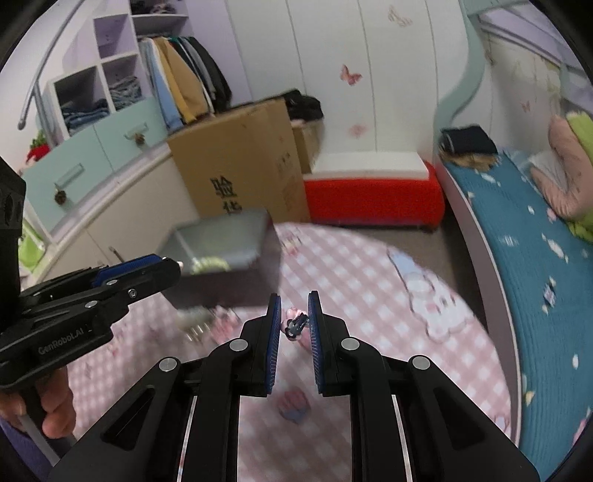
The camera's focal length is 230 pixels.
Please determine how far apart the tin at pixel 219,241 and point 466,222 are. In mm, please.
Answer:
984 mm.
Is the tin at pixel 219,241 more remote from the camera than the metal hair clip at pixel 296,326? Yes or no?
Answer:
Yes.
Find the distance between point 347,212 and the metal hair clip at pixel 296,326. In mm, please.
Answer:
1215 mm.
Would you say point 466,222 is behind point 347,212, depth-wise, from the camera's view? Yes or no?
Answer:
No.
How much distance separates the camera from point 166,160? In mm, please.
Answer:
851 mm.
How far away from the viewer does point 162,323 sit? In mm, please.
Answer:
257 mm.
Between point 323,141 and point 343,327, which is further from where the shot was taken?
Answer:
Point 323,141.
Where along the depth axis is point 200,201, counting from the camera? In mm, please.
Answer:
1012 mm.
